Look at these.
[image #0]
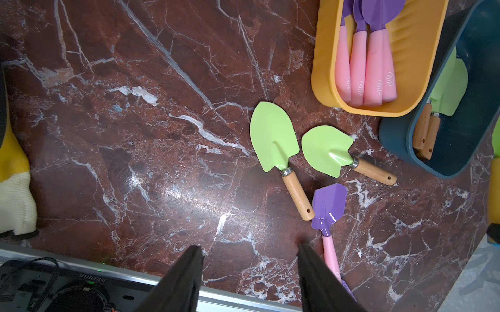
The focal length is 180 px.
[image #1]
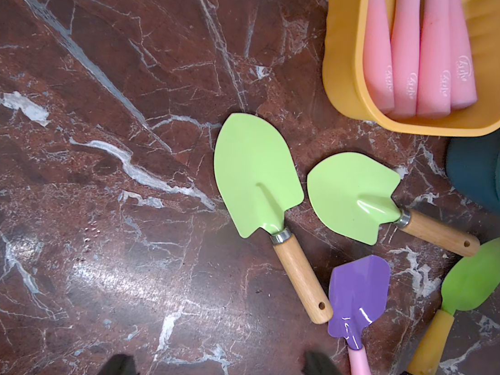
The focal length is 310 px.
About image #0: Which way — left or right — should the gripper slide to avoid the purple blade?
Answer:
Left.
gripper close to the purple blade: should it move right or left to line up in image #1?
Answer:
Right.
